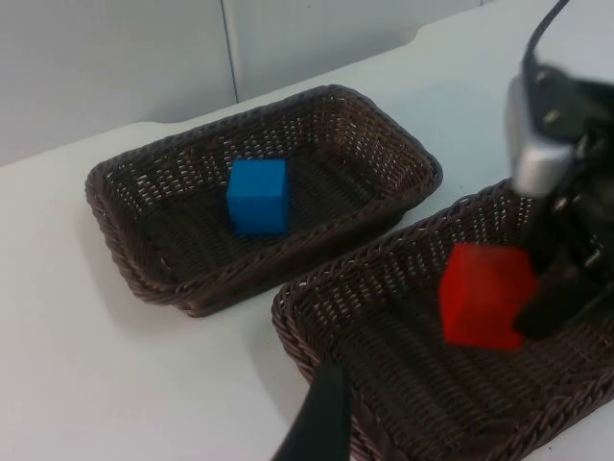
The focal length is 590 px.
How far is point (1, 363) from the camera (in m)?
0.49
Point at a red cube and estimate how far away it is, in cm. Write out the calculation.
Position in the image: (489, 282)
Edge pixels: (483, 347), (491, 246)
Span in the image = √((491 − 483)² + (347 − 246)²) = 101 px
True span ≈ 6.8 cm
Distance from the camera = focal length × true span / span in the image = 590 × 6.8 / 101 = 39.7 cm
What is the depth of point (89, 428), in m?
0.45
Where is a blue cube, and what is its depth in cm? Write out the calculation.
Position in the image: (256, 196)
Edge pixels: (257, 160), (257, 234)
Span in the image = 234 − 160 = 74 px
True span ≈ 6.9 cm
Distance from the camera = focal length × true span / span in the image = 590 × 6.9 / 74 = 55.0 cm
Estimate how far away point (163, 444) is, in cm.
43.8
